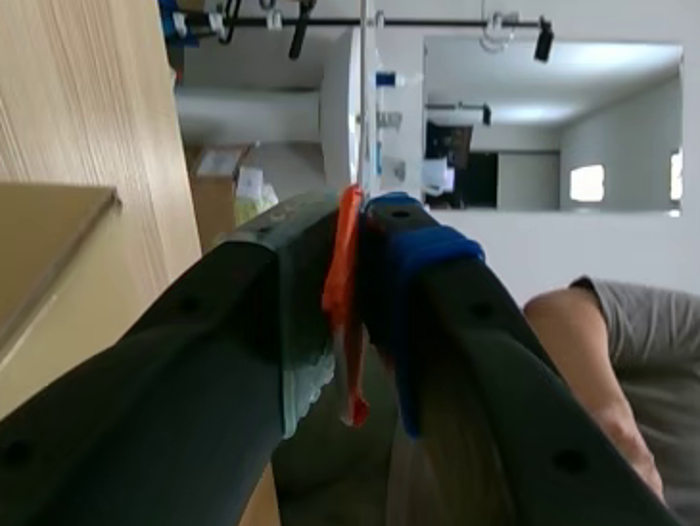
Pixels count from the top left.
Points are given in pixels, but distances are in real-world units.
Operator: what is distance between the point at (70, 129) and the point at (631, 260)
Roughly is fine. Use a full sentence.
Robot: The point at (631, 260) lies at a distance from the point at (70, 129) of about 227 centimetres.
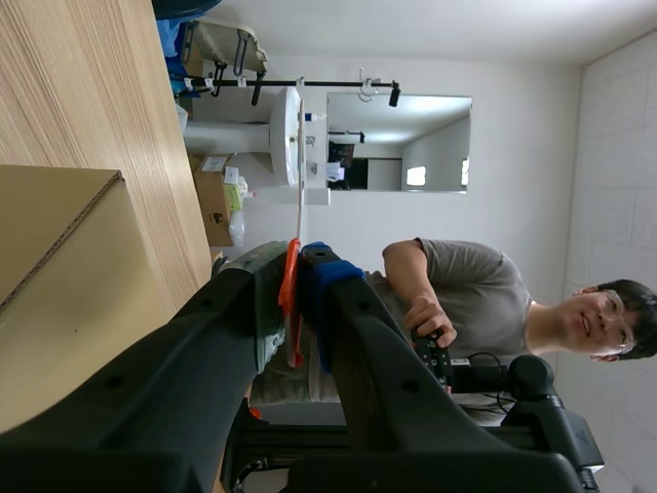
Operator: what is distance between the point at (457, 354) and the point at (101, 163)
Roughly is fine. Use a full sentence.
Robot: The point at (101, 163) lies at a distance from the point at (457, 354) of about 90 centimetres.
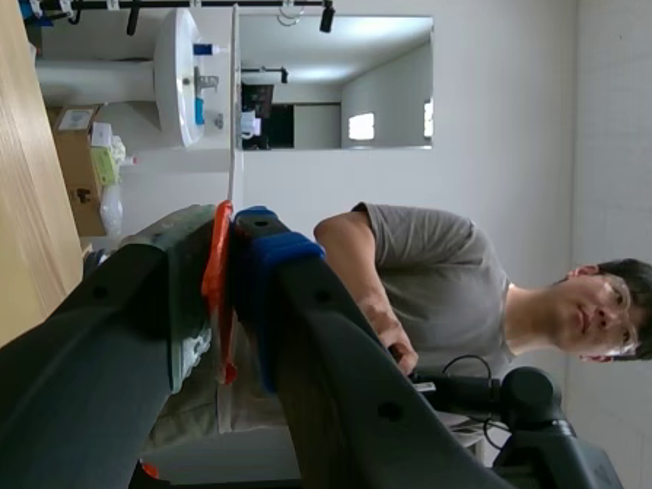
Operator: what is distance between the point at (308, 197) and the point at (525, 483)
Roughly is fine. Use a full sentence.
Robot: The point at (525, 483) lies at a distance from the point at (308, 197) of about 175 centimetres.
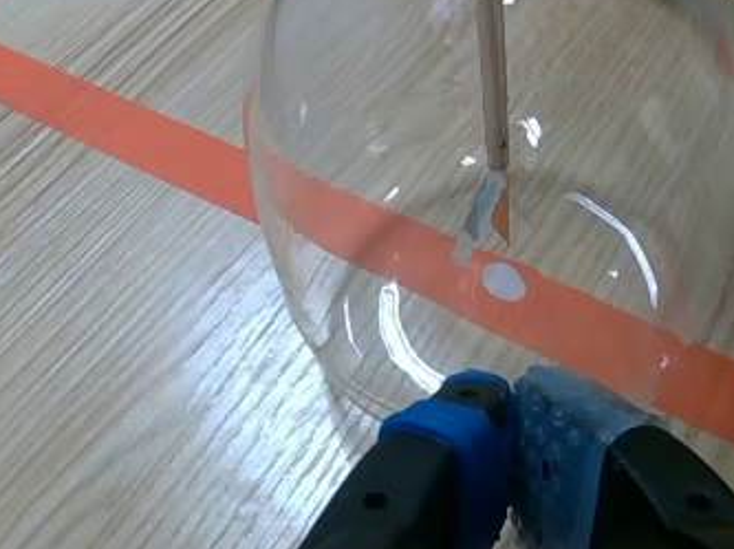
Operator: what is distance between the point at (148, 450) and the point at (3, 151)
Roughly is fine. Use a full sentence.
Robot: The point at (3, 151) lies at a distance from the point at (148, 450) of about 12 centimetres.
